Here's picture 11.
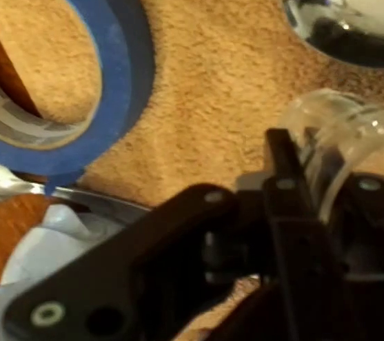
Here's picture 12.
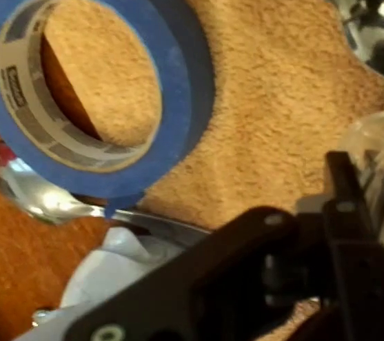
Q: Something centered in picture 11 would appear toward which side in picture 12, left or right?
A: Right.
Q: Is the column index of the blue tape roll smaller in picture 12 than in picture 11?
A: No.
